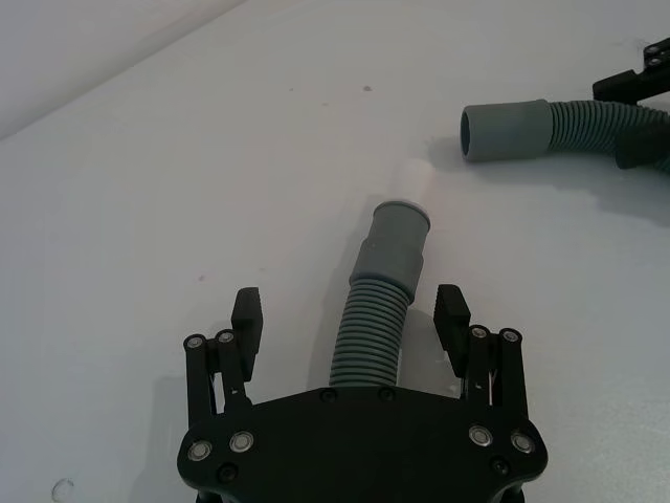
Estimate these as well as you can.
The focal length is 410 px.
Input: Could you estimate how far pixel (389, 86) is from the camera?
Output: 266 mm
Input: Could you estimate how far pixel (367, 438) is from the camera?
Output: 96 mm
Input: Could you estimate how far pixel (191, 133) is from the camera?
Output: 261 mm
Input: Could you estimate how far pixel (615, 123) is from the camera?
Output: 198 mm
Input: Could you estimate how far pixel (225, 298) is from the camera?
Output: 190 mm
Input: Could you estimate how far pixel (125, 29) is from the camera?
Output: 320 mm
